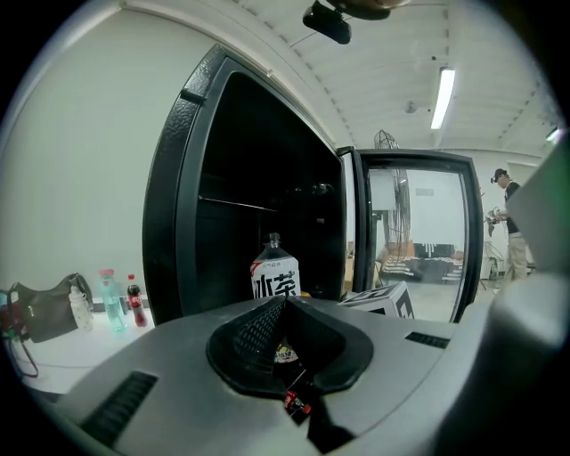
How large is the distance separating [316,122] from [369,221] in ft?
7.478

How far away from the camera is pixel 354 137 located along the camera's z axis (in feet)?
8.287

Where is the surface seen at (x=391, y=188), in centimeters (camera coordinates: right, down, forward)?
(27.9, -10.6, 29.3)

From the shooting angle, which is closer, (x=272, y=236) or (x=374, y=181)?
(x=272, y=236)

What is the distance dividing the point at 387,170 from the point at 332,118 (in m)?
2.410

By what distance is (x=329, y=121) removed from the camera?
6.219 ft

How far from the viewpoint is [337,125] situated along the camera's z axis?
2031 mm

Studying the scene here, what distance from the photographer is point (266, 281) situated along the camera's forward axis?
0.192 metres

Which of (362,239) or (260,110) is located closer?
(260,110)

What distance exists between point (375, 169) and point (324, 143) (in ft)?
0.534

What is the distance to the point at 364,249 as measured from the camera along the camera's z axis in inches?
12.36

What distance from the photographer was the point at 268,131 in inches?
8.47

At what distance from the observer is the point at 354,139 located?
2575 mm

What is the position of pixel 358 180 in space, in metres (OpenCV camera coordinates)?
(0.178, -0.118, 0.295)

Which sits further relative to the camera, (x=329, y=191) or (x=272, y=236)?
(x=329, y=191)

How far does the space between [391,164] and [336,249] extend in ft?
0.900

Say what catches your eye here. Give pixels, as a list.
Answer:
- shelf [240,205]
- door [415,232]

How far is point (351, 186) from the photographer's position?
12.85 inches
